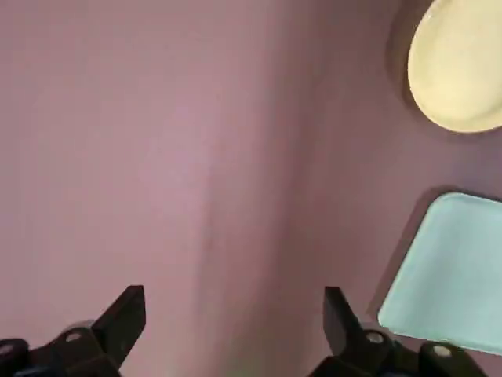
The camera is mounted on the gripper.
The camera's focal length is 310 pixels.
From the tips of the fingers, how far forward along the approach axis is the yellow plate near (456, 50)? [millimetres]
Around 251mm to go.
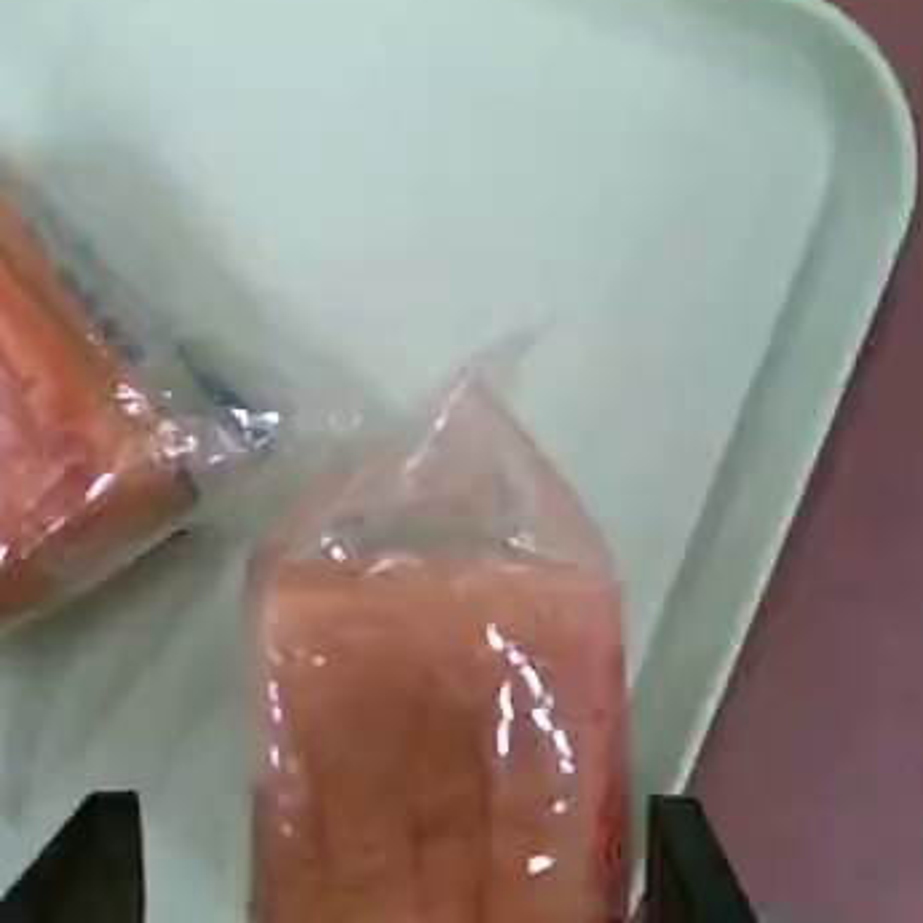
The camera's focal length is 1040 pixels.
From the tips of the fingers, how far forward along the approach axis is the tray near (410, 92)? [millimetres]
Around 54mm to go.
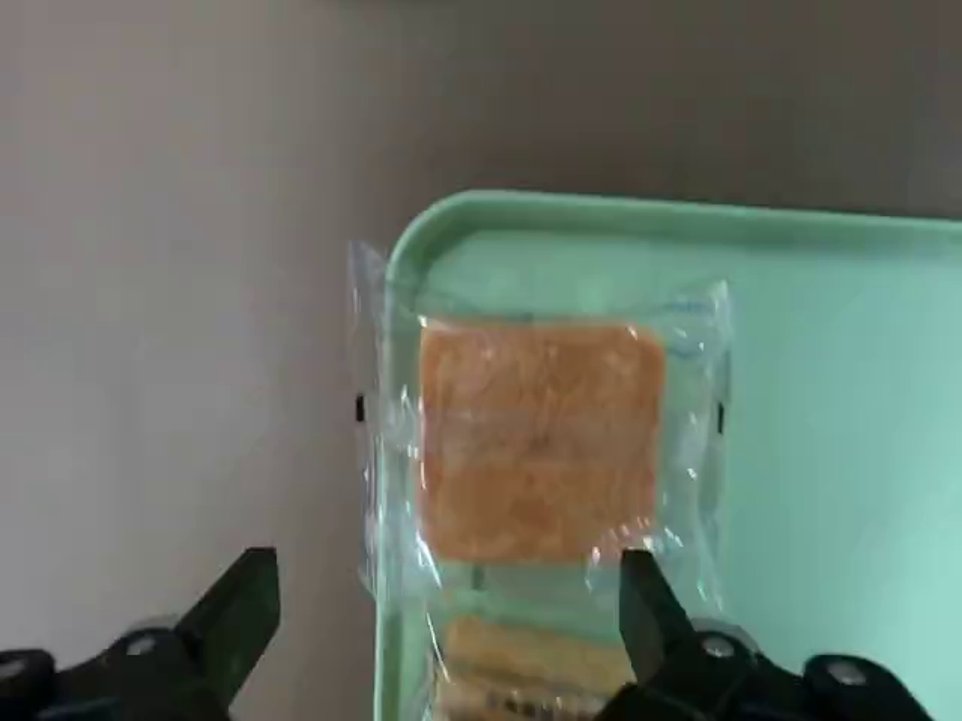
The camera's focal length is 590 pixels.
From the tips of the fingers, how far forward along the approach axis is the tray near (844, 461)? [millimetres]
Around 66mm to go.
